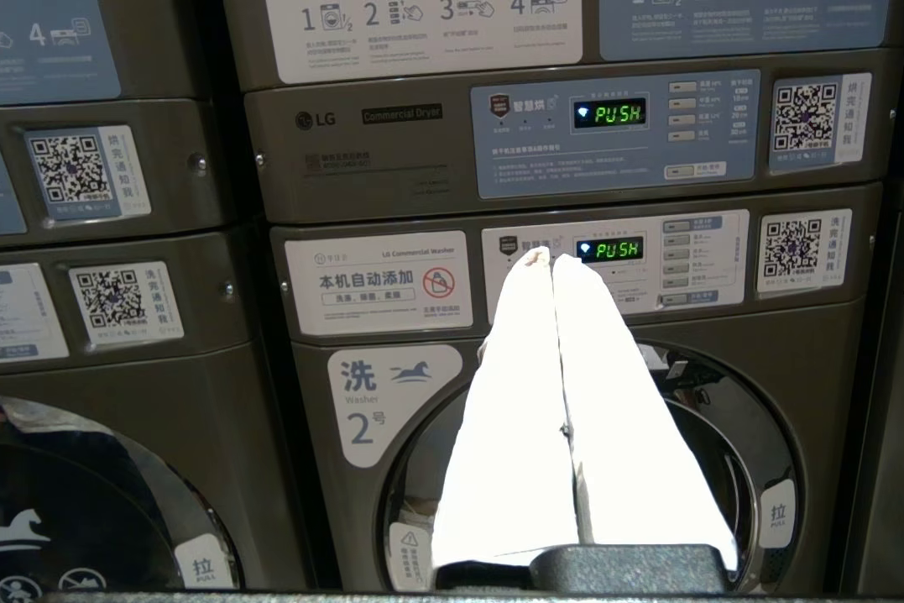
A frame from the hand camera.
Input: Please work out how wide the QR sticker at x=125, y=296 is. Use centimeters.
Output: 9.6 centimeters.
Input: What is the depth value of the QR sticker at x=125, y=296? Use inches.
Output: 22.4 inches.
